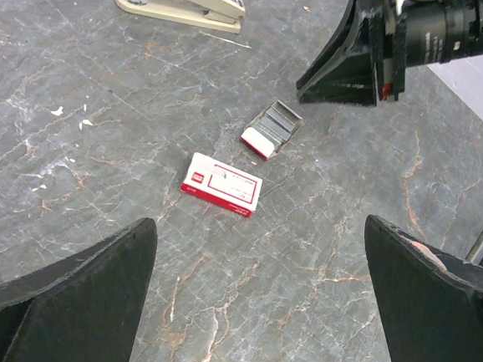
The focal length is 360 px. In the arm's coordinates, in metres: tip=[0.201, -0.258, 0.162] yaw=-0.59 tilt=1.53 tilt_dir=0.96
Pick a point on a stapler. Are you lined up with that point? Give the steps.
Stapler: at (188, 2)
Where the gripper would land if it went straight down: (182, 322)
Gap right in the image ~ -0.046 m
Gap up in the image ~ 0.371 m
Image right, in the arm's axes = (cos(yaw), sin(yaw)) = (cos(-0.59), sin(-0.59)) = (0.831, -0.556)
Image up, in the arm's axes = (-sin(yaw), cos(yaw)) = (0.556, 0.831)
Move = gap right * image right + gap up * image up = -0.046 * (0.831, -0.556) + 0.371 * (0.556, 0.831) = (0.168, 0.334) m
Target = tip + move = (0.201, -0.258) + (0.168, 0.334) = (0.369, 0.076) m
Distance to move = sqrt(0.168**2 + 0.334**2) = 0.374 m
Lined up (within 0.02 m)? 0.374 >= 0.02, so no
